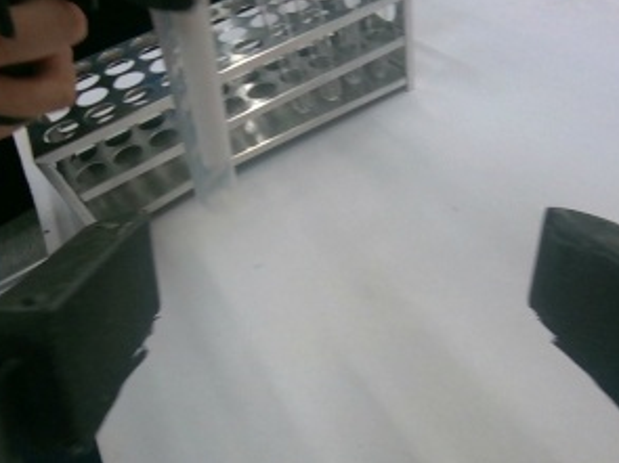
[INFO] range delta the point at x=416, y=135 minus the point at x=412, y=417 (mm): 119
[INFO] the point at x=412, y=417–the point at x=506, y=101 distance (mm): 225
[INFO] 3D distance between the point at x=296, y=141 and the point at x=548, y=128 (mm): 162
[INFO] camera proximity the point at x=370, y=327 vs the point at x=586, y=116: point at x=370, y=327
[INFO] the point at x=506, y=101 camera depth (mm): 306
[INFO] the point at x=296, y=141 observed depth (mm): 321
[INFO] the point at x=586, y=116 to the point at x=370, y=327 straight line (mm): 198
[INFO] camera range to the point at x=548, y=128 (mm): 281
